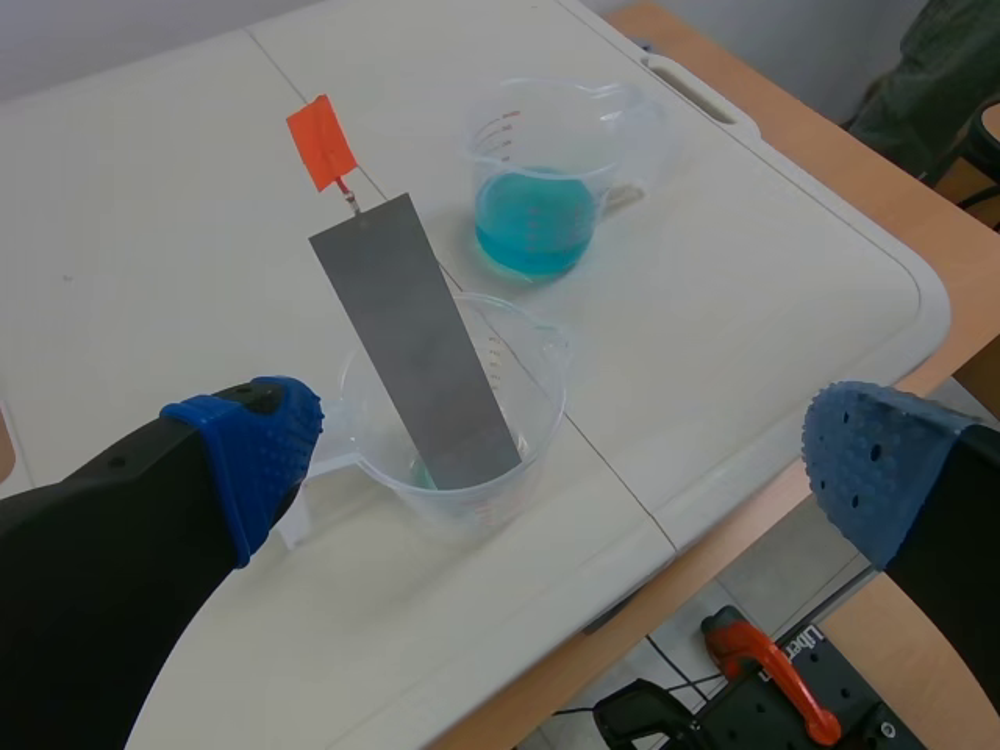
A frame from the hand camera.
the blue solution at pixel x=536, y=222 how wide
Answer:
approximately 2.9 in
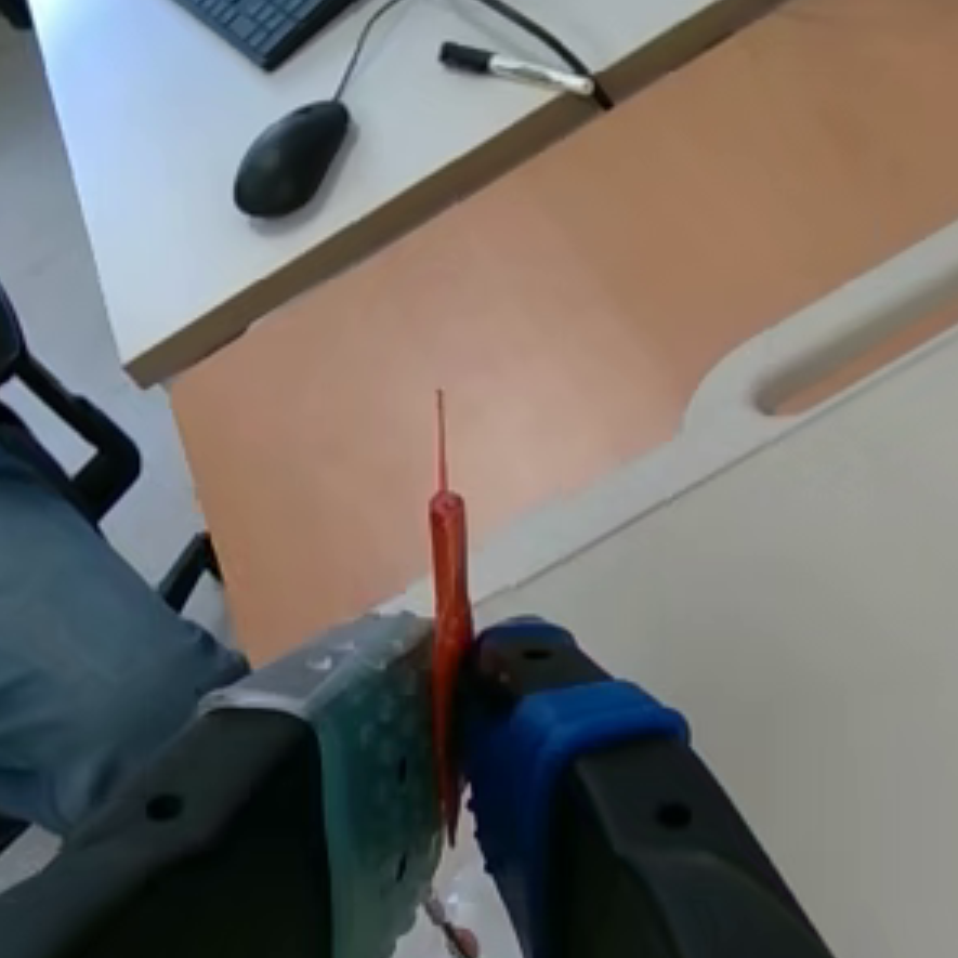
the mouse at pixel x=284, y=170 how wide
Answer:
approximately 2.1 in
